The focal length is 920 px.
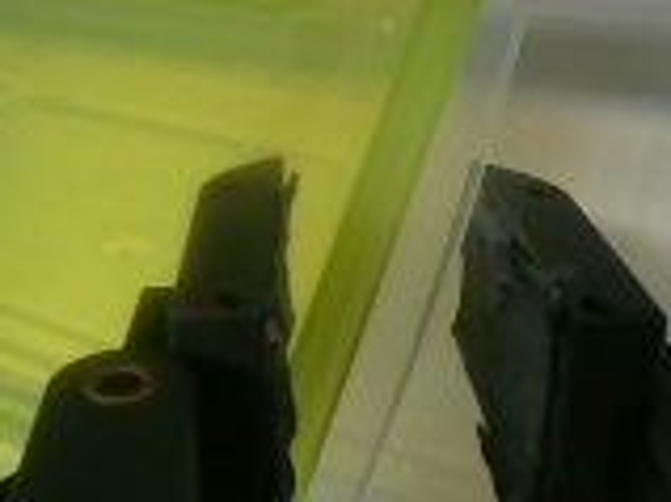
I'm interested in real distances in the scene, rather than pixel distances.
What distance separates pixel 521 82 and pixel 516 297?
3.66 inches

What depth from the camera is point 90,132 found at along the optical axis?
15.8 centimetres

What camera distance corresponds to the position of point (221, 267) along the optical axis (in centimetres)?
7.7

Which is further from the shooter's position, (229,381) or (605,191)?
(605,191)

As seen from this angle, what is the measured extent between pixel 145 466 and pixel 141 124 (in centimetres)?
10.4

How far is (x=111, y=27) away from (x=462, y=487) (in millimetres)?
99

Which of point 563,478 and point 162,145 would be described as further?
point 162,145

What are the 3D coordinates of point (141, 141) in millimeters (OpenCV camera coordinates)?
(-32, -18, 151)

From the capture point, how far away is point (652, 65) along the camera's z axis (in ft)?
0.518

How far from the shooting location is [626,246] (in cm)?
14.6

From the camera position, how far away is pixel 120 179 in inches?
5.92

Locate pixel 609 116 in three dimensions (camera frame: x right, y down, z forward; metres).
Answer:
(0.046, -0.023, 0.157)

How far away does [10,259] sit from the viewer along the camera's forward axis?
0.153 metres

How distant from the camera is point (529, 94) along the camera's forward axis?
0.164 metres

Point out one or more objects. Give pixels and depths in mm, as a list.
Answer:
- container (6,120): 164 mm

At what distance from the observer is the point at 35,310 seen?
0.147m
